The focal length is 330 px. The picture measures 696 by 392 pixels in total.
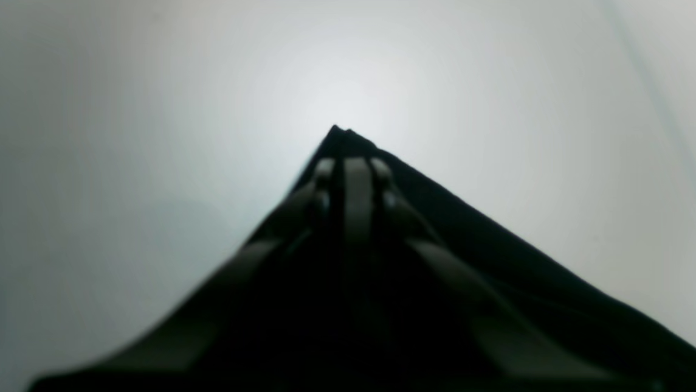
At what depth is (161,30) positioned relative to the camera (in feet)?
0.56

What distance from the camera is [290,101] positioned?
0.18m

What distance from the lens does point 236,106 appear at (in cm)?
17.2

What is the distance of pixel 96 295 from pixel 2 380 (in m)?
0.04

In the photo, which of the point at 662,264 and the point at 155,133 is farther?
the point at 662,264

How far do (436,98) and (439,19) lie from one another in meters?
0.06

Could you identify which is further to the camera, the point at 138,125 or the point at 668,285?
the point at 668,285

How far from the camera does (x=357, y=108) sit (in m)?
0.19

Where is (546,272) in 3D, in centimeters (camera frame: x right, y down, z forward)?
(11.6, 4.5, 19.4)

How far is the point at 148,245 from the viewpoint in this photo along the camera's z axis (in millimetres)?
148

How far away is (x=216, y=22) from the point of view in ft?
0.59

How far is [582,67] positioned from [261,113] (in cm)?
23.1

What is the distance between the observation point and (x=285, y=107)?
178mm

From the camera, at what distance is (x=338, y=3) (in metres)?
0.20

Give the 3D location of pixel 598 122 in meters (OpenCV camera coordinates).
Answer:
(0.175, -0.051, 0.232)

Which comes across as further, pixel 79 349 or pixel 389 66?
pixel 389 66

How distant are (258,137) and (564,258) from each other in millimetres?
191

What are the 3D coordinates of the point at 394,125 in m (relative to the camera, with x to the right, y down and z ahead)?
(0.027, -0.041, 0.192)

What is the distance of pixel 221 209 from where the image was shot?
0.522 ft

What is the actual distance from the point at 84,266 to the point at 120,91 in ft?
0.28

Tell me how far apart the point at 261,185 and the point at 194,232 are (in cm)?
3.8
